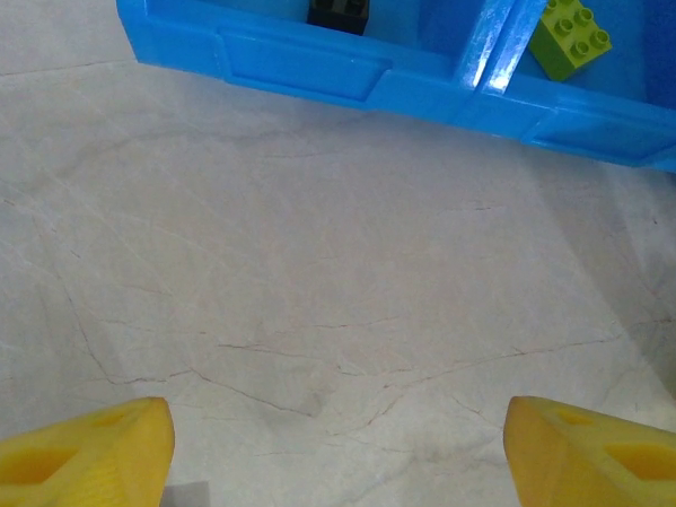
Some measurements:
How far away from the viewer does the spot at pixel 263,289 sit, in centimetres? Approximately 21.5 cm.
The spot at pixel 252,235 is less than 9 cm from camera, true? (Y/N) N.
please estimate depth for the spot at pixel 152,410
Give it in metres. Approximately 0.084 m.
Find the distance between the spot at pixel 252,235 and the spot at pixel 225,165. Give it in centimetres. Approximately 3.9 cm.
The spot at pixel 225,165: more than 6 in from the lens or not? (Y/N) Y.
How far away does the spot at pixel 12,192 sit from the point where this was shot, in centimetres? Approximately 20.3 cm.
